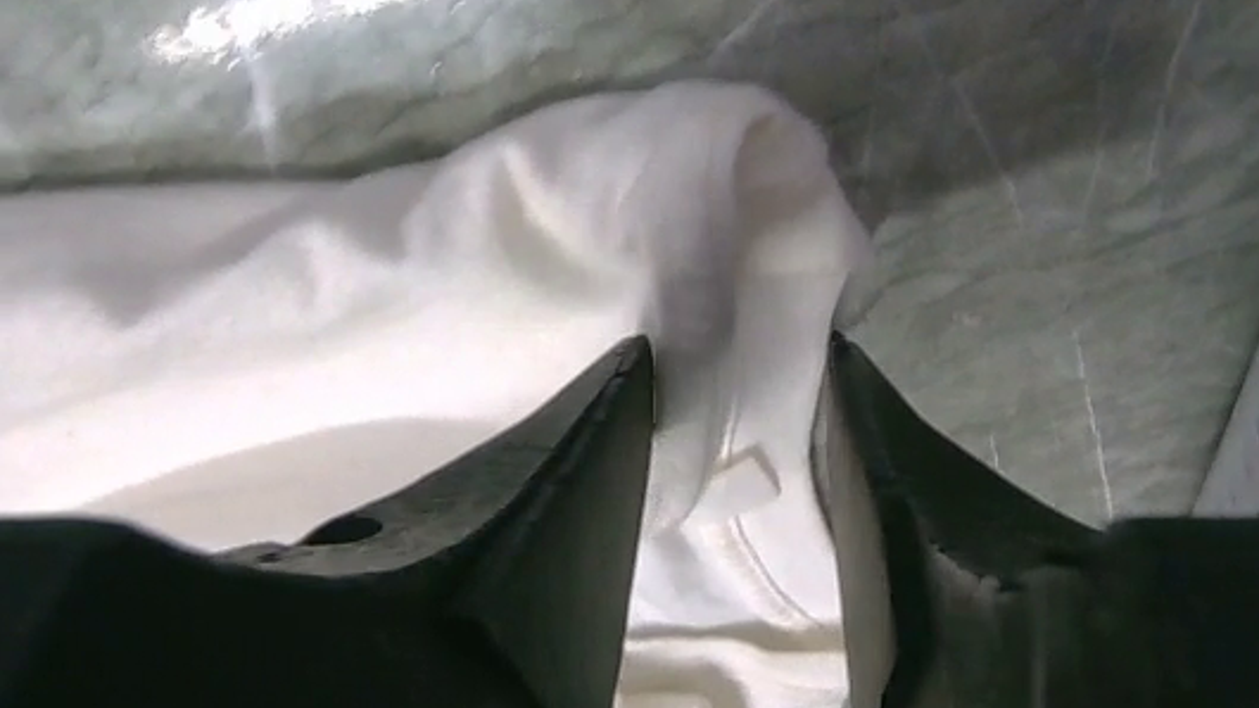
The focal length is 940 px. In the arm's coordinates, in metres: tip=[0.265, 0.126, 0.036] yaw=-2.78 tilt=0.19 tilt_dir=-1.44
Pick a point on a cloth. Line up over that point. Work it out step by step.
Cloth: pixel (231, 364)
Where the gripper would land: (736, 316)
Gap right in the image ≈ -0.090 m
Gap up in the image ≈ -0.011 m
Image right, in the arm's axes = (cos(yaw), sin(yaw)) = (cos(-2.78), sin(-2.78)) = (-0.935, -0.354)
Image up, in the arm's axes = (-sin(yaw), cos(yaw)) = (0.354, -0.935)
Move = gap right × image right + gap up × image up = -0.090 × (-0.935, -0.354) + (-0.011) × (0.354, -0.935) = (0.080, 0.042) m
Goal = tip + move = (0.265, 0.126) + (0.080, 0.042) = (0.345, 0.168) m
Length of the move = √(0.080² + 0.042²) = 0.090 m
Lined up to begin with (within 0.02 m)? 0.090 ≥ 0.02, so no
